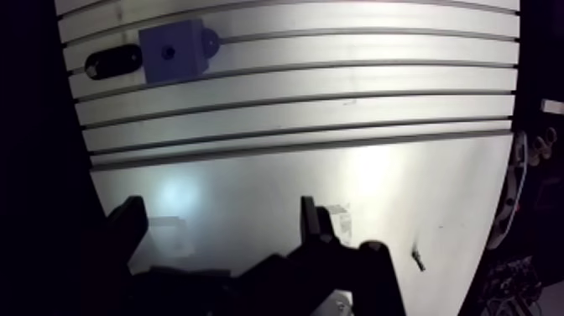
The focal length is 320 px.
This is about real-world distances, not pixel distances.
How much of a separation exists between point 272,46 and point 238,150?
173 mm

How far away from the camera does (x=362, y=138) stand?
50.8 cm

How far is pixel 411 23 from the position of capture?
1.397ft

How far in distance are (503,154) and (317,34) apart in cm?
42.0

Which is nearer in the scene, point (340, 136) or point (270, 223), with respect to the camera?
point (340, 136)

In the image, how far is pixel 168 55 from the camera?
1.261 feet

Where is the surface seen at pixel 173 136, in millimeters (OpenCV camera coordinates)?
(-170, -49, 501)

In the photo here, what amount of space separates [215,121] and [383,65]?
0.899 feet

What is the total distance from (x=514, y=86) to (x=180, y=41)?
568mm

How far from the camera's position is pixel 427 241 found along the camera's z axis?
595mm

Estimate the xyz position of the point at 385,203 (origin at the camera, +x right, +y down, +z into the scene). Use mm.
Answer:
(191, 66, 552)

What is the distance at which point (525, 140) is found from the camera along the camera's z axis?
492 millimetres

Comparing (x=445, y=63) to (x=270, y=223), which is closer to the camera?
(x=445, y=63)

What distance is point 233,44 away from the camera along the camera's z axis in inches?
17.33

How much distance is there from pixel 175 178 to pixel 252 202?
0.14 meters

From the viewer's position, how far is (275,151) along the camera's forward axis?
1.666 ft

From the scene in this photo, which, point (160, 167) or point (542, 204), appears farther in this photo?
point (542, 204)

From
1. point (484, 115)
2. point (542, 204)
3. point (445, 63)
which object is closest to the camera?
point (445, 63)

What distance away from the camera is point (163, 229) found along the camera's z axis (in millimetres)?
570

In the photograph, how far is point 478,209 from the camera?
563mm

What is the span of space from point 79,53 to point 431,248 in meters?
0.76

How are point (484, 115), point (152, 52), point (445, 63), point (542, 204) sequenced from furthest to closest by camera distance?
point (542, 204) > point (484, 115) > point (445, 63) > point (152, 52)

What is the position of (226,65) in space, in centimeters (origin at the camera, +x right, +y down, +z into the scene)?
(-7.7, -14.8, 45.4)
